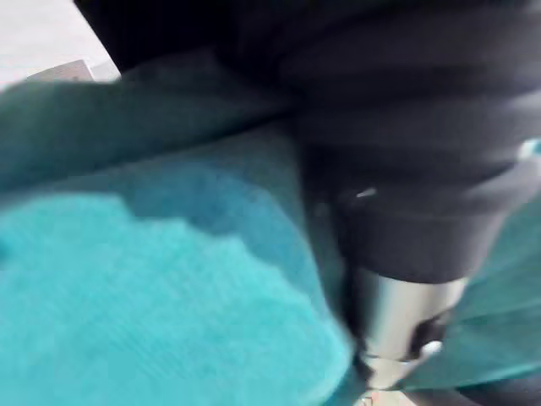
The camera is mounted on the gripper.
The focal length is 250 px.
Depth reading at the spot at [425, 318] (centimeters)? Use a full sentence.
Relative to the camera, the spot at [425, 318] sits at a depth of 7.4cm.
Find the depth of the spot at [413, 298]. (Unit: centimeters) Use a full sentence.
The camera is separated from the spot at [413, 298] by 7.1cm.
what's the real distance the spot at [412, 228] to the spot at [425, 318]
(Unit: centimeters) Use a full sentence.
Measured in 3D, the distance from the spot at [412, 228] to the spot at [425, 318] is 3.1cm.
Is the gap between the camera and the spot at [290, 301] smaller than 2.9cm? (yes/no)
No
Give the depth of the spot at [412, 228] relative to the camera. (Unit: centimeters) Use a full sentence.
The camera is separated from the spot at [412, 228] by 6.2cm.
From the camera, how far is the spot at [429, 59] (centimeters)? Use a full sentence.
From the lens, the spot at [429, 59] is about 4.5cm away.
